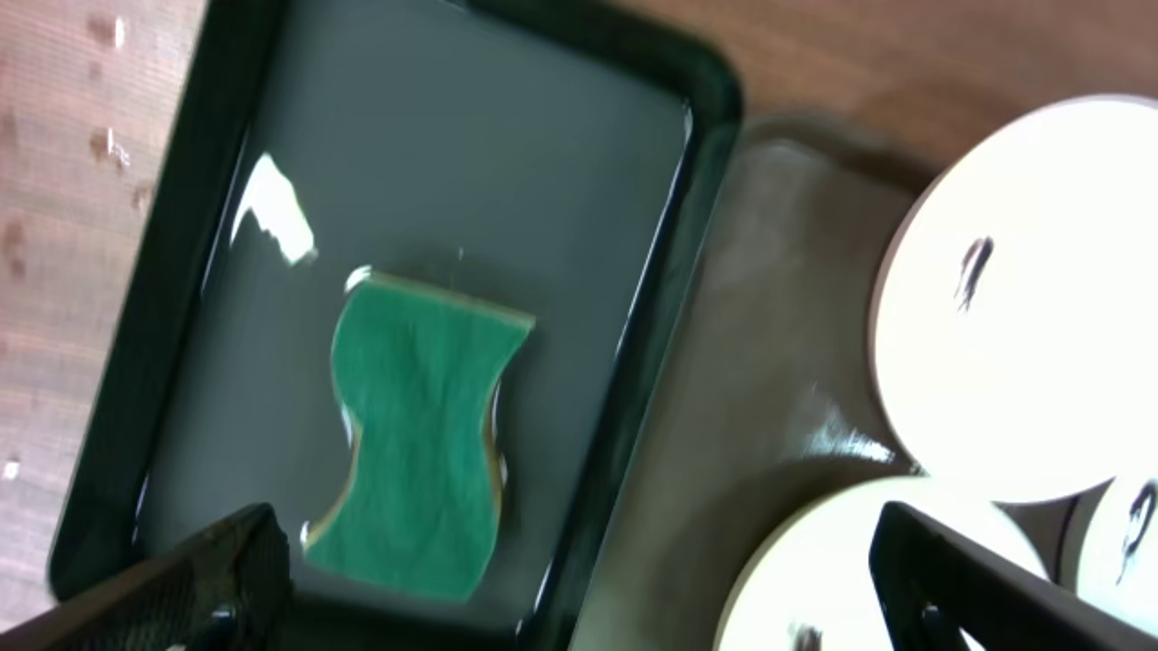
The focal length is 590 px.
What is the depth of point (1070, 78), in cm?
29.2
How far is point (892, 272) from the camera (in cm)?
25.7
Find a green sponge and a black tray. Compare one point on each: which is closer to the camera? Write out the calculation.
Green sponge: at (427, 342), depth ~ 21.9 cm
Black tray: at (496, 134), depth ~ 24.4 cm
Depths: 21.9 < 24.4
Closer: green sponge
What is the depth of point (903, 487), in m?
0.271
